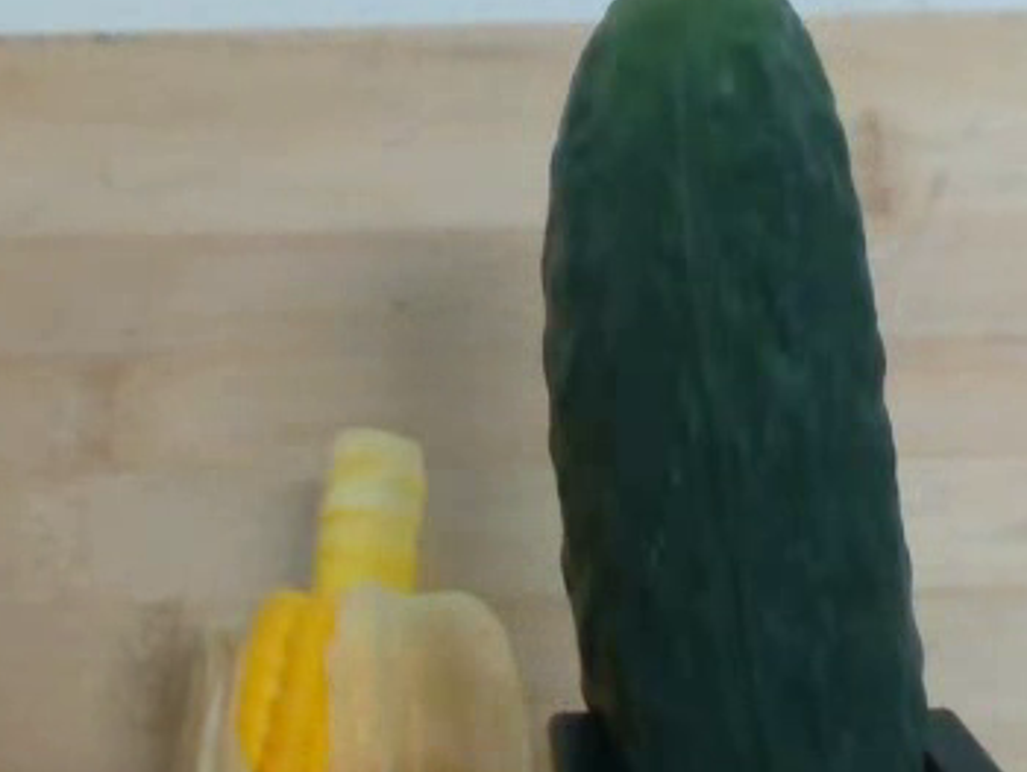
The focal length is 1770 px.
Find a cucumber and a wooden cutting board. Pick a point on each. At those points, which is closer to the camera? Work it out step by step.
Cucumber: at (720, 435), depth: about 16.6 cm
Wooden cutting board: at (95, 280), depth: about 33.1 cm
Depths: 16.6 < 33.1
Closer to the camera: cucumber
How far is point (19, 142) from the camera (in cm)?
34.2
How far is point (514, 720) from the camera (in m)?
0.261
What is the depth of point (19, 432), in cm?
32.1
